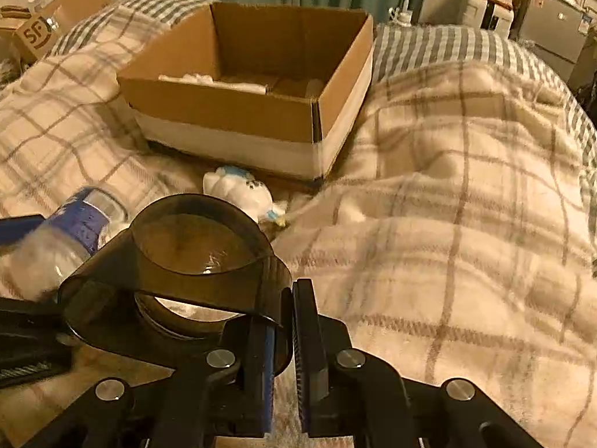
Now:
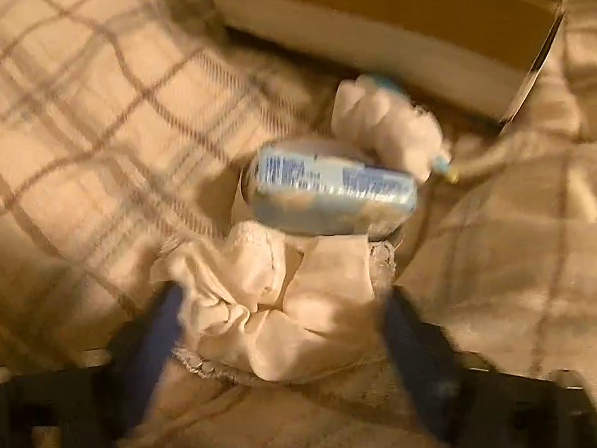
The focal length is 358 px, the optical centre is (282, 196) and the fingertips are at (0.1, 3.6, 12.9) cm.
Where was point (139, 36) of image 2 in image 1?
[90, 150]
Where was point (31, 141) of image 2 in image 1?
[32, 209]
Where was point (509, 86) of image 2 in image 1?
[307, 156]
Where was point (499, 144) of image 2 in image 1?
[316, 196]
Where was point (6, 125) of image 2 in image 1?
[16, 199]
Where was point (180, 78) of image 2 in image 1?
[115, 176]
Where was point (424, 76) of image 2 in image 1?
[261, 160]
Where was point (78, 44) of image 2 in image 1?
[54, 153]
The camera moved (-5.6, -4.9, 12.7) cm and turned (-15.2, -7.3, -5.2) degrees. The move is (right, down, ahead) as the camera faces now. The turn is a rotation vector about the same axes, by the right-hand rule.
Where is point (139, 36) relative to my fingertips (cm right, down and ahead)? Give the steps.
Match in image 1: (90, 150)
Lens distortion: too large to triangulate
Depth ≈ 19.2 cm
Right of the camera ≈ -8.8 cm
Down from the camera ≈ -9.8 cm
Offset = (right, down, depth) - fingertips = (-8.8, -9.8, 19.2) - (0.1, 3.6, 12.9) = (-8.9, -13.4, 6.3) cm
Between the fingers? no
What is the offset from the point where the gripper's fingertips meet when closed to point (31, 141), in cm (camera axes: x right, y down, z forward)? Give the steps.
Match in image 1: (32, 209)
Lens distortion: too large to triangulate
Depth ≈ 13.9 cm
Right of the camera ≈ -12.0 cm
Down from the camera ≈ -2.6 cm
Offset = (right, down, depth) - fingertips = (-12.0, -2.6, 13.9) - (0.1, 3.6, 12.9) = (-12.1, -6.2, 1.0) cm
Between the fingers? no
